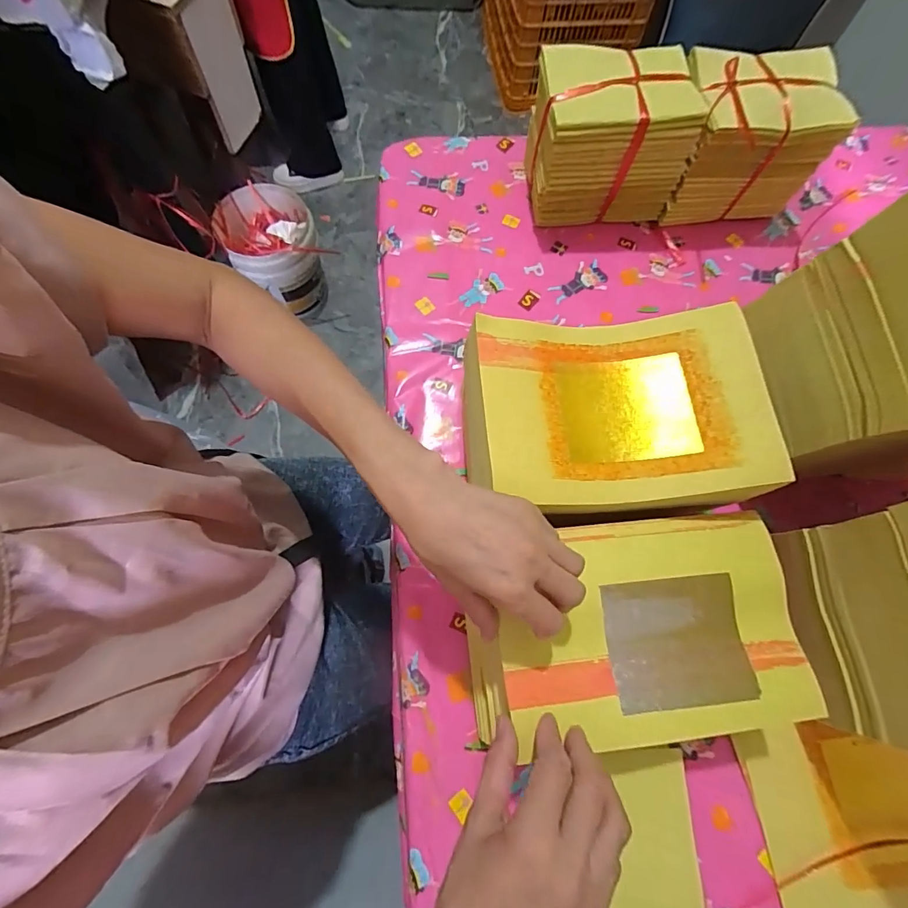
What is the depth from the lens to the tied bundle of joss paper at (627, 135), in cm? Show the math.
Opposite edges: (529, 126), (704, 126)
Physical span across the line of sight ≈ 20.5 cm
Span in the image = 704 − 529 = 175 px
Focal length ≈ 450 px
Distance = focal length × physical span / span in the image = 450 × 20.5 / 175 = 52.7 cm
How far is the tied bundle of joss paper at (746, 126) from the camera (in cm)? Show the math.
Opposite edges: (828, 47), (661, 225)
Physical span across the line of sight ≈ 29.4 cm
Span in the image = √((828 − 661)² + (225 − 47)²) = 244 px
Distance = focal length × physical span / span in the image = 450 × 29.4 / 244 = 54.2 cm
